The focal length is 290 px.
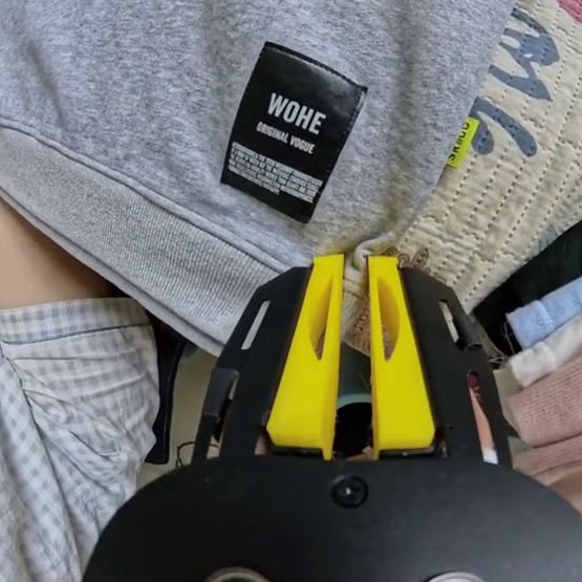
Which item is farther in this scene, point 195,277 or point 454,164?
point 195,277

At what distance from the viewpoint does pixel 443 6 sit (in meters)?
0.10

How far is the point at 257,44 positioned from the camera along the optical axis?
0.13 meters

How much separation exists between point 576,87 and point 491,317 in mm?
175

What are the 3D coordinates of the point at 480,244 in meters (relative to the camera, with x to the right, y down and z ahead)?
(0.123, -0.029, 0.164)

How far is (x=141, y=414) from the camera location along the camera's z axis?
0.51 metres

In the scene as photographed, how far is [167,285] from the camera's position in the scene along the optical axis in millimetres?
218

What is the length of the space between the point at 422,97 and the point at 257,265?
0.466ft

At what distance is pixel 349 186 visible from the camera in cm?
16.1

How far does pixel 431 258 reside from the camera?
0.18 metres

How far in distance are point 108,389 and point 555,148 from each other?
63.5 cm

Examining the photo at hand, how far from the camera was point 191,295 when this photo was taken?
21.4cm

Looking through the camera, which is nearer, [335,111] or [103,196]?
[335,111]

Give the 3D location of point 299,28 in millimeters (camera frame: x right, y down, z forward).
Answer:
(-3, -144, 125)

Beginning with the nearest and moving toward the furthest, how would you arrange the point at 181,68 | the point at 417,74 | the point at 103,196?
the point at 417,74 < the point at 181,68 < the point at 103,196

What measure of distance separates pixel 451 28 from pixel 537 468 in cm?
26.3

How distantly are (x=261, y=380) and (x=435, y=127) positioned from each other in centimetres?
14.9

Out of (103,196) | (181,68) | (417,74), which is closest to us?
(417,74)

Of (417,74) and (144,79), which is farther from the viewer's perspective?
(144,79)

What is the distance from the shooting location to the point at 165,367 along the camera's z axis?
55.1 cm

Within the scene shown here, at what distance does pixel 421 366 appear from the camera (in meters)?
0.07

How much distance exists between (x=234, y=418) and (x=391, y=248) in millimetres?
149

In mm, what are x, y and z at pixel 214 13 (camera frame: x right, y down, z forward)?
(-57, -163, 129)
